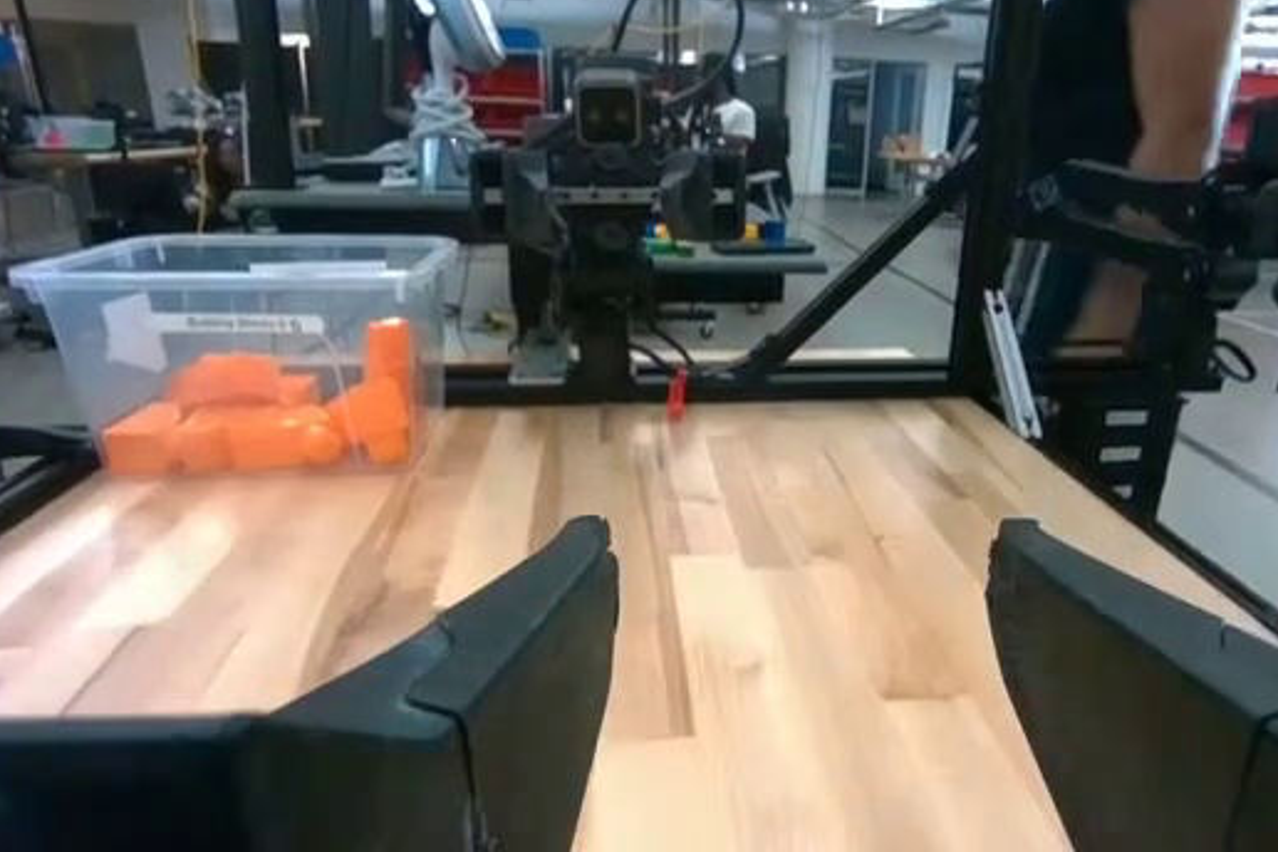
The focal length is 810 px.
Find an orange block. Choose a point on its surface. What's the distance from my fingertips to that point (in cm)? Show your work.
Where the fingertips would meet: pixel (807, 554), depth ≈ 11.0 cm
Orange block: pixel (139, 442), depth ≈ 56.1 cm
Ahead = object depth - fingertip depth = 56.1 - 11.0 = 45.1 cm
Right of the fingertips ≈ -42.9 cm
Down from the fingertips ≈ 0.1 cm
Distance = sqrt(ahead^2 + right^2 + down^2) = sqrt(45.1^2 + (-42.9)^2 + 0.1^2) = 62.2 cm
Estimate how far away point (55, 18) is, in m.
3.895
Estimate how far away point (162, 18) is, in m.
4.206
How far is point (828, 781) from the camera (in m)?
0.324
